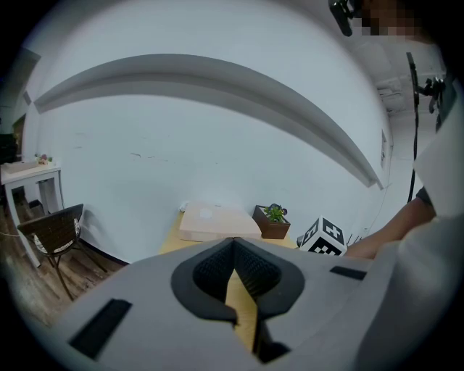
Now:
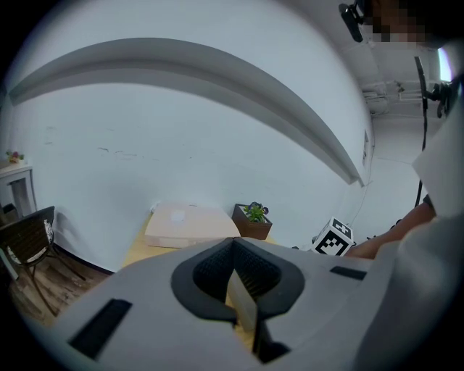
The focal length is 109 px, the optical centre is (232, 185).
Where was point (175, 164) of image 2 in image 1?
[202, 169]
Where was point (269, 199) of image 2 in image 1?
[287, 201]
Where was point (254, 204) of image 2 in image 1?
[274, 206]
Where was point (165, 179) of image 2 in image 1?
[193, 182]
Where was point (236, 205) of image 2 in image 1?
[257, 206]
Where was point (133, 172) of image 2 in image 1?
[164, 175]
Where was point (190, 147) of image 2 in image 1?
[215, 154]
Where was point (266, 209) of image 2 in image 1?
[285, 210]
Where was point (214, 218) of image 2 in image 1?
[238, 217]
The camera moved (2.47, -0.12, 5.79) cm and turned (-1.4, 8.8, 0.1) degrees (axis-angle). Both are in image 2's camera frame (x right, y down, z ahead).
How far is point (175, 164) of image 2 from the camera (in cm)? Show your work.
In image 1: (202, 169)
Lens distortion: small
Without the rotation = (202, 169) rotated by (1.4, -8.8, -0.1) degrees = (183, 165)
Disparity in x = 183 - 175 = 8 px, too small to triangulate
Estimated depth ~ 47.2 cm
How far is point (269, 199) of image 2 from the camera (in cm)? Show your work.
In image 1: (287, 201)
Lens distortion: small
Without the rotation = (287, 201) rotated by (1.4, -8.8, -0.1) degrees = (267, 197)
Disparity in x = 267 - 269 = -2 px, too small to triangulate
Estimated depth ~ 69.8 cm
